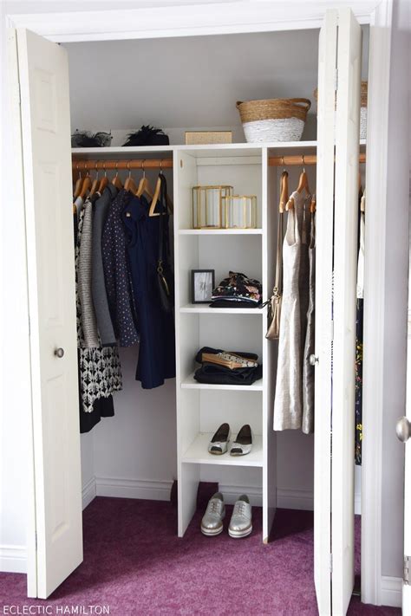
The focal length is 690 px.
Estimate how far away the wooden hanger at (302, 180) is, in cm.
319.1
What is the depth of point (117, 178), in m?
3.434
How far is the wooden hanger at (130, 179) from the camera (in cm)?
344.9
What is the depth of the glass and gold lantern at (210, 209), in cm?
343.0
